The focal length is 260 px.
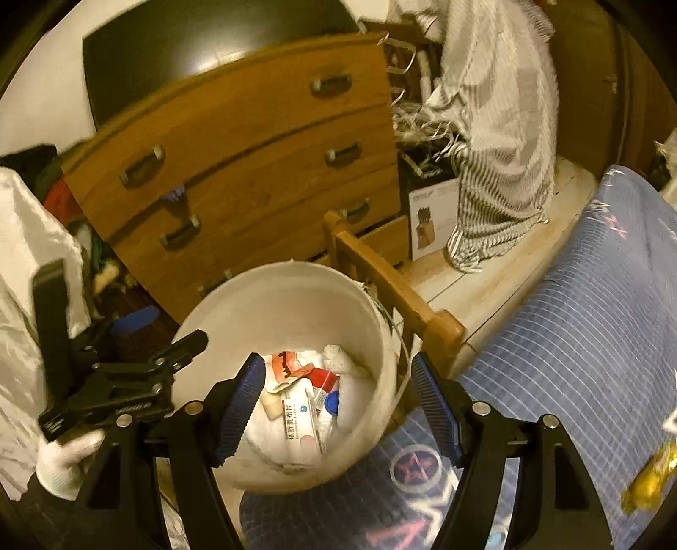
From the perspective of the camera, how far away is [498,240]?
3.428 ft

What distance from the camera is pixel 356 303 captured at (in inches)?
12.09

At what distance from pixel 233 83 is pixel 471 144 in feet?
2.862

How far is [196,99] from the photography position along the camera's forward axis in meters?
0.396

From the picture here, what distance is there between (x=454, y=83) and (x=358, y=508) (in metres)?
1.307

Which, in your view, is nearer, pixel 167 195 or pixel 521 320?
pixel 521 320

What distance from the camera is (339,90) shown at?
548 millimetres

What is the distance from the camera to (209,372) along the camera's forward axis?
1.041ft

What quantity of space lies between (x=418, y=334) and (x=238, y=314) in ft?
0.798

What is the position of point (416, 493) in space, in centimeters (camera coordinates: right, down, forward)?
(6.8, 17.9, 16.1)

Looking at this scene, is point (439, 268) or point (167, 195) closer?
point (167, 195)

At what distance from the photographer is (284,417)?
1.237 feet

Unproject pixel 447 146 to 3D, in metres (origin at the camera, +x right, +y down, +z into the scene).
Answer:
(0.416, -0.524, 0.816)

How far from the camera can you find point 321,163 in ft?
2.192

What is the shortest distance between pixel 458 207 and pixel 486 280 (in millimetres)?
332

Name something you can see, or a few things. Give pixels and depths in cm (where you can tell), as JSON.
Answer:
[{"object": "gold foil wrapper", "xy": [652, 478]}, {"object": "wooden bed rail", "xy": [381, 279], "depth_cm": 32.0}]

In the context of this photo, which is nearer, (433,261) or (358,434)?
(358,434)

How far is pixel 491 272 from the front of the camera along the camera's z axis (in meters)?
0.994
